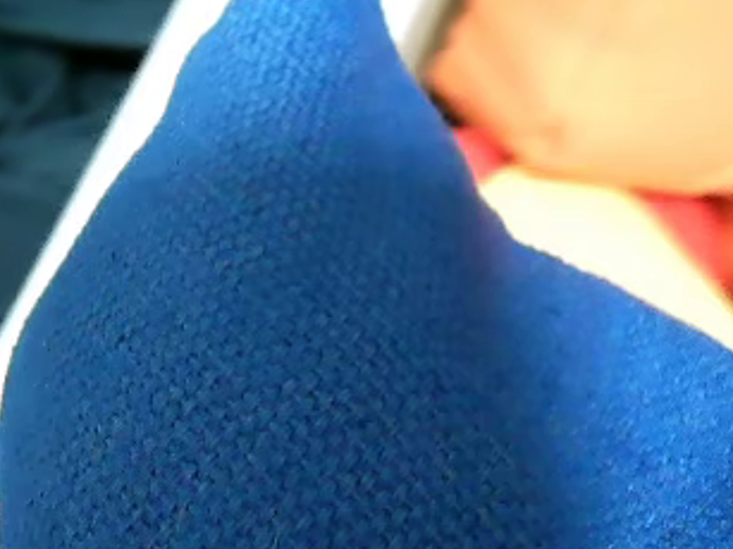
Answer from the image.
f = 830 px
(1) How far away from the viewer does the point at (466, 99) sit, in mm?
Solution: 175mm
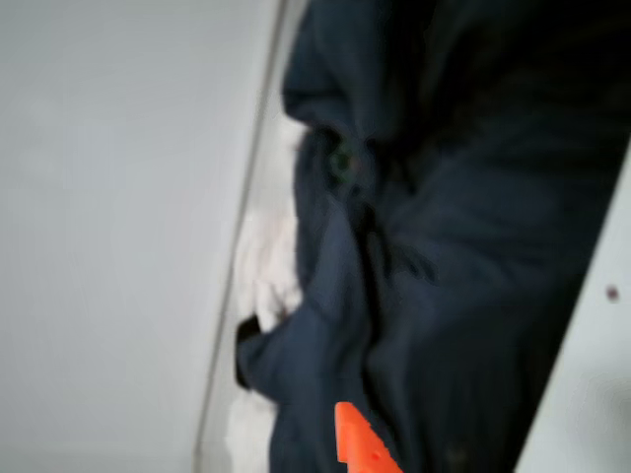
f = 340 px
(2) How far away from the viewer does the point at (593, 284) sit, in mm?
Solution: 233mm
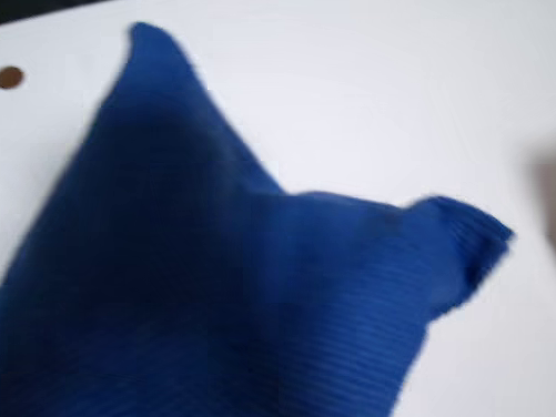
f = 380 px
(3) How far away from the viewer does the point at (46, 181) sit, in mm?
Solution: 112mm
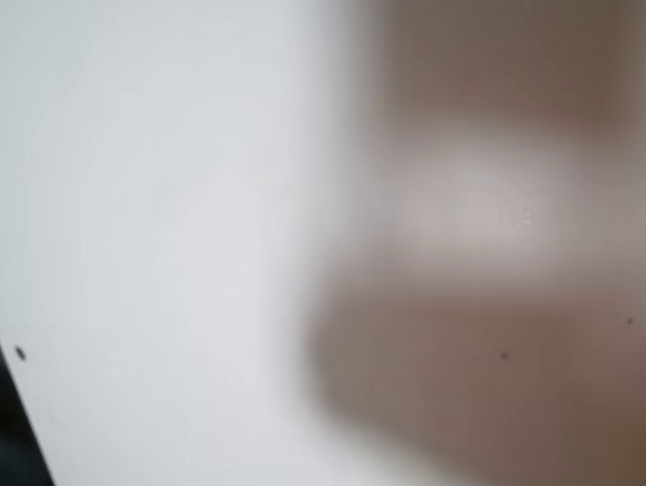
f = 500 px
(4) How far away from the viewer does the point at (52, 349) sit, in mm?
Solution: 202mm
